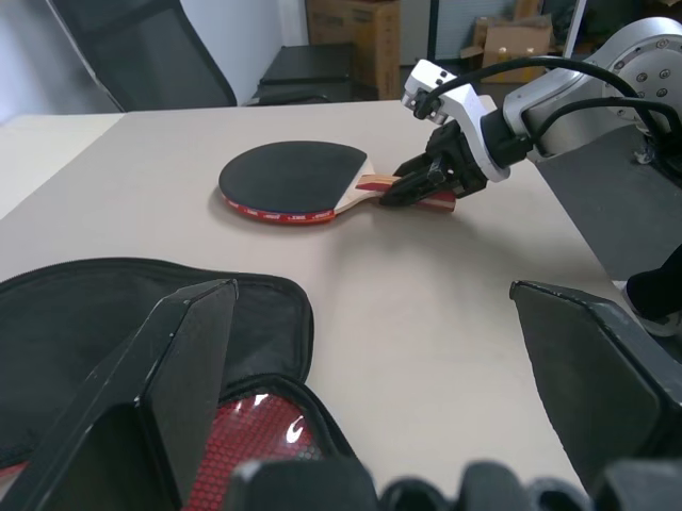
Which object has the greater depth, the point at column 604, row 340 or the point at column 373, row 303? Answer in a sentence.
When the point at column 604, row 340 and the point at column 373, row 303 are compared by camera distance, the farther is the point at column 373, row 303.
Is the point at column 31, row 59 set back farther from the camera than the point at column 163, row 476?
Yep
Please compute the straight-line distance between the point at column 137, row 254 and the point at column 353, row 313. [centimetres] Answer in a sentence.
The actual distance between the point at column 137, row 254 and the point at column 353, row 313 is close to 23.4cm.
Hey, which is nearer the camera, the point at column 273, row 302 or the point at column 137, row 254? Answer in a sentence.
In the comparison between the point at column 273, row 302 and the point at column 137, row 254, the closer to the camera is the point at column 273, row 302.
